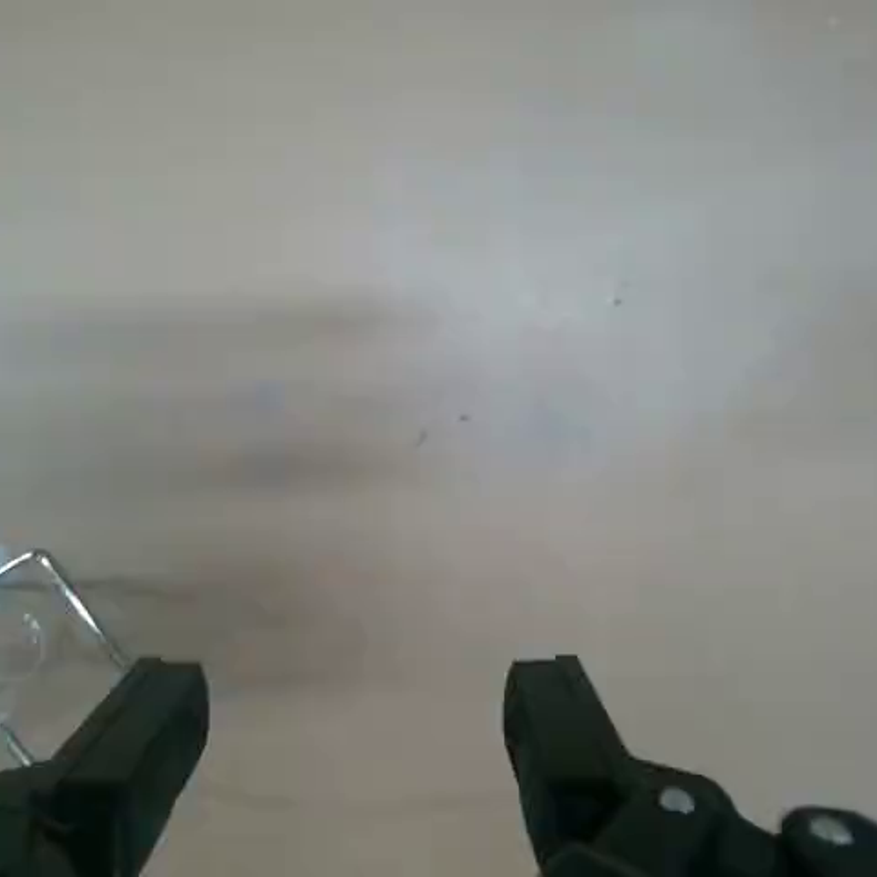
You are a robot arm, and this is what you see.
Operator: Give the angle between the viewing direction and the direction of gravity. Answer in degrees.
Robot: 11°.
